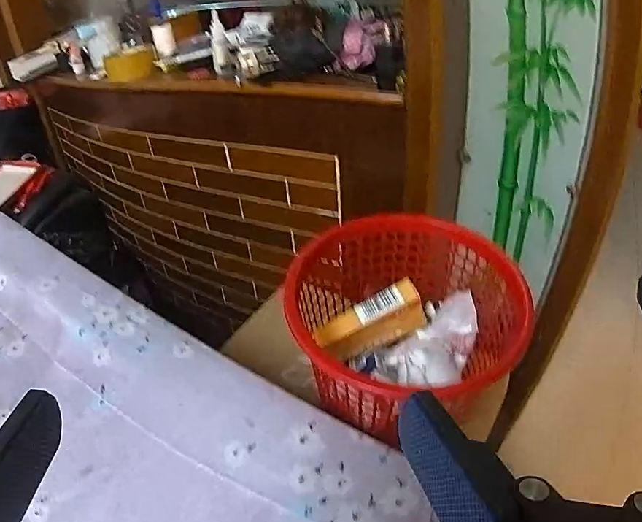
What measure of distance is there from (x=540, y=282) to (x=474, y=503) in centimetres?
77.3

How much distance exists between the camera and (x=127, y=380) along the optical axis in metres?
0.333

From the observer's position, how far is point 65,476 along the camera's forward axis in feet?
0.866

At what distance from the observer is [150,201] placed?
950 millimetres

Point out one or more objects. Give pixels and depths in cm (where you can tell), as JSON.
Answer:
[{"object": "flowered tablecloth", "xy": [124, 478], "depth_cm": 26.8}, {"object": "orange box", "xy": [373, 320], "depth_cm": 39.0}, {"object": "cluttered shelf", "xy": [219, 66], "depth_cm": 68.0}, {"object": "red mesh basket", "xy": [409, 251]}]

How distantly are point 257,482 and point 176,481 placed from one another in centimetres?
5.7

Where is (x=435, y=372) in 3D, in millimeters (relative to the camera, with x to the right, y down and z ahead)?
(92, 86, 340)

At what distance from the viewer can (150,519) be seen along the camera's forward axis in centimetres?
24.6

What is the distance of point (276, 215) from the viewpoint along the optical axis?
2.612 feet

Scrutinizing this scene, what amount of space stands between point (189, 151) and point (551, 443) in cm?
111.8

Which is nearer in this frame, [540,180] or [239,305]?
[540,180]

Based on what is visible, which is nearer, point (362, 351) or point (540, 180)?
point (362, 351)

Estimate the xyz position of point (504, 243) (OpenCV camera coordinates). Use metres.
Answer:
(0.330, -0.032, 0.756)

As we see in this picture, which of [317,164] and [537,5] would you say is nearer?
[537,5]

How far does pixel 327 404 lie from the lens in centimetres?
38.2

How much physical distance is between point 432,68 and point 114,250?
0.917 meters

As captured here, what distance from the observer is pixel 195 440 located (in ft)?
0.963

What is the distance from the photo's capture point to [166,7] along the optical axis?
777mm
